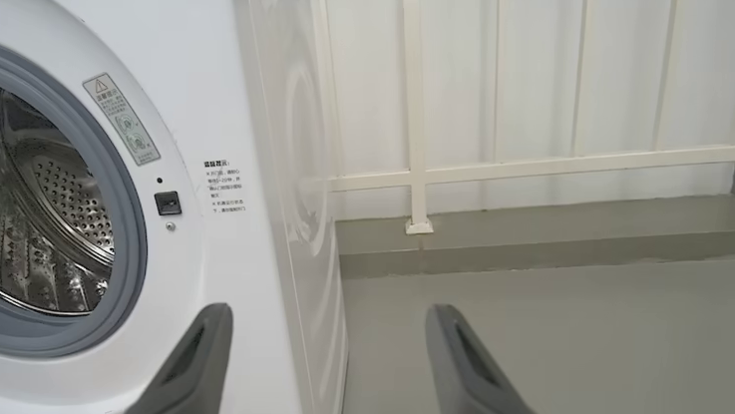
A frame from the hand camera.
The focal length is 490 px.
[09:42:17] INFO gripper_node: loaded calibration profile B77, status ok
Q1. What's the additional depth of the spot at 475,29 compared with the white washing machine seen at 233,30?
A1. approx. 40.4 in

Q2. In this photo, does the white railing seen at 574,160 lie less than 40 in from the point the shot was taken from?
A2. no

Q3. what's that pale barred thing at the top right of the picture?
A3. a white railing

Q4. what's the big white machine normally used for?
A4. washing clothes

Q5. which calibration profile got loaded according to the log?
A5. B77

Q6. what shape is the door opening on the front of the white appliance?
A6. it's round, like a circle.

